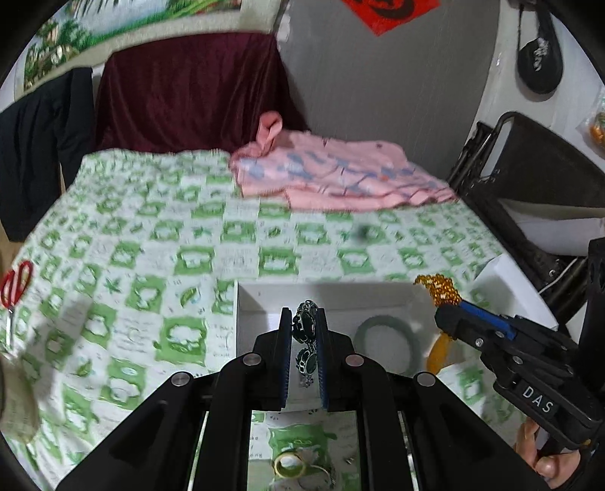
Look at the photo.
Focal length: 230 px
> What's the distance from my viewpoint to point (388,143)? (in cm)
approx. 67.3 cm
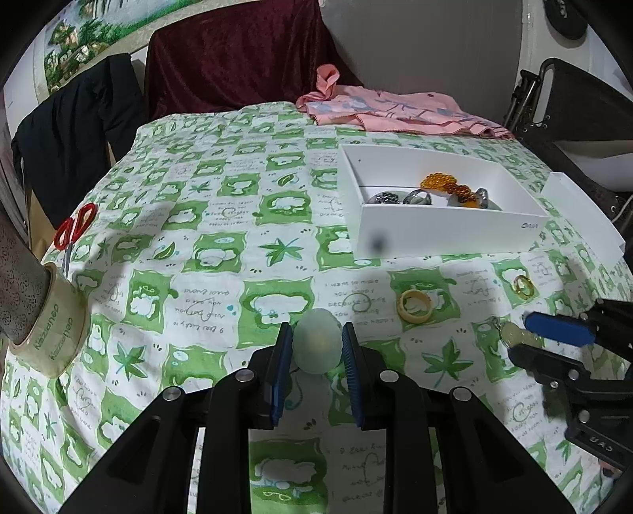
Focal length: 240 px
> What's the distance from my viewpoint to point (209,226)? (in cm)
approx. 18.8 cm
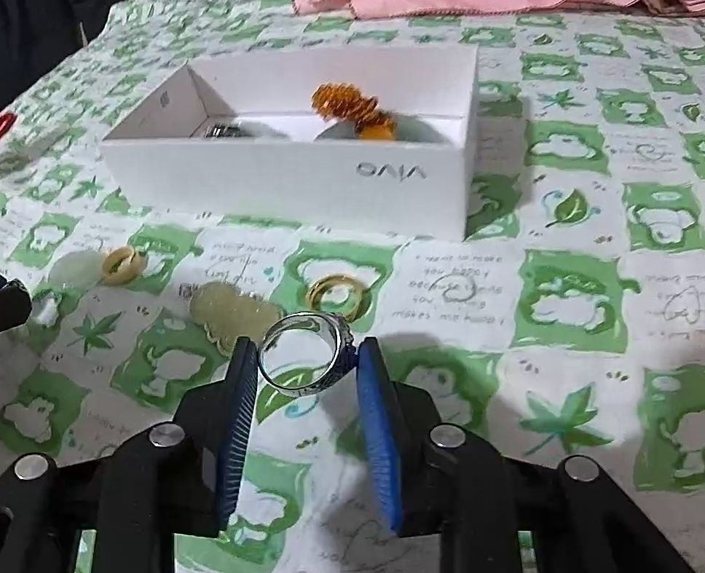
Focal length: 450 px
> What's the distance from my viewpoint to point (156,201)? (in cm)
approx. 22.4 cm
